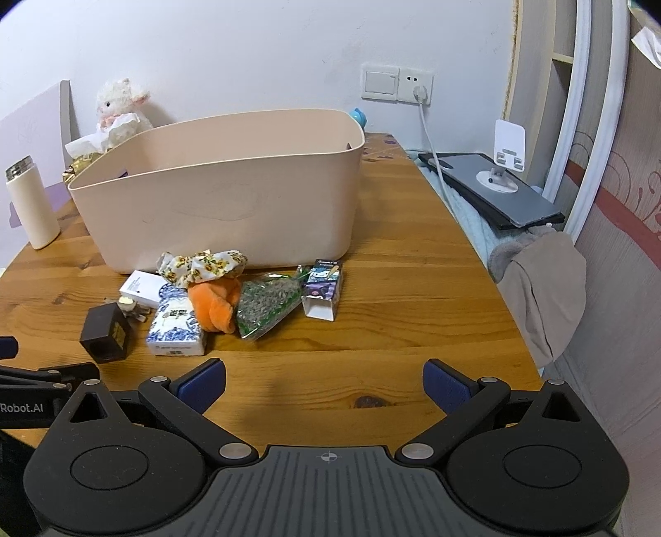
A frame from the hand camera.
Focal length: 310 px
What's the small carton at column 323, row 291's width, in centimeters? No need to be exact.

Around 3 cm.

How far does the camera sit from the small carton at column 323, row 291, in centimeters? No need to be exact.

Around 24 cm.

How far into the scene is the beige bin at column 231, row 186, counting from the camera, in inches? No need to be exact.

Around 9 in.

